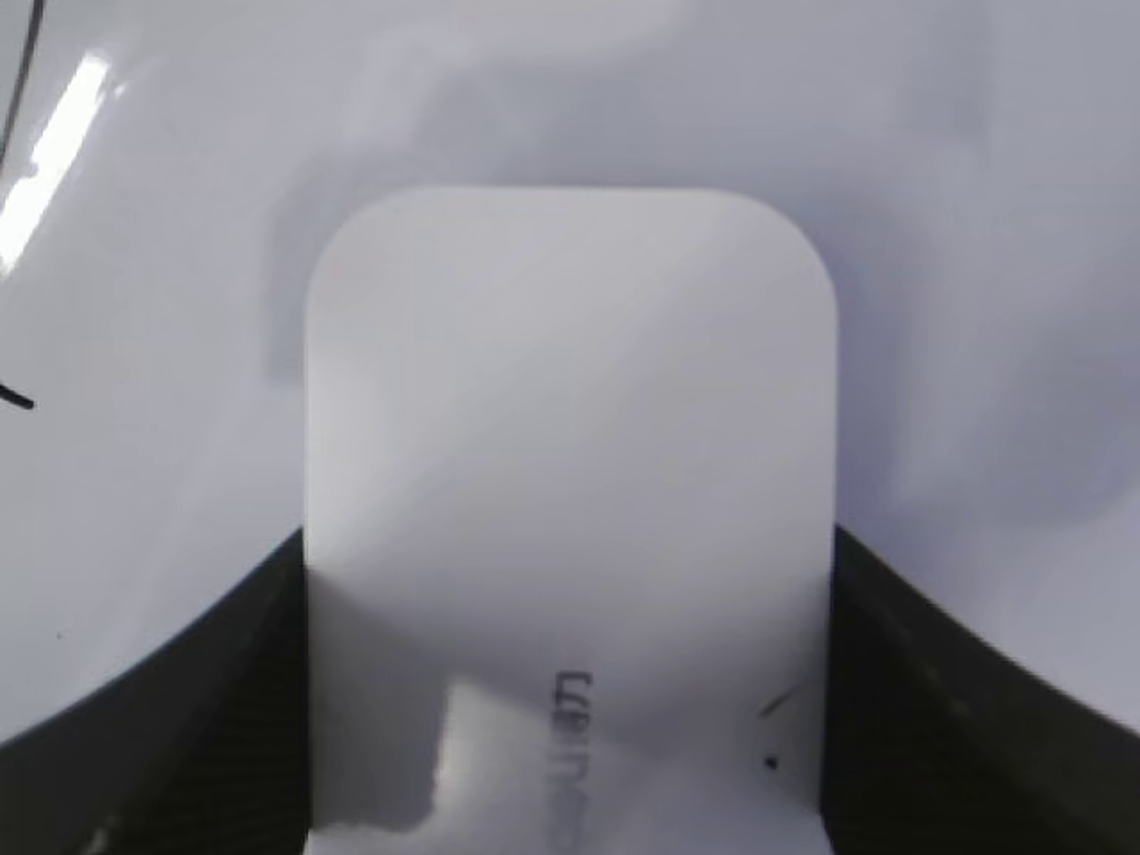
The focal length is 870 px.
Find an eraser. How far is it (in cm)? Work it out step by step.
Location: (572, 497)
Endpoints: (305, 521), (832, 521)
Size in the image = 832 − 305 = 527 px
Physical size ≈ 6.1 cm
Depth = focal length × physical size ÷ size in the image = 870 × 6.1 ÷ 527 = 10.1 cm
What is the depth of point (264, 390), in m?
0.131
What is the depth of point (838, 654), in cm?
9.9
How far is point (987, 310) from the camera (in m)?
0.130
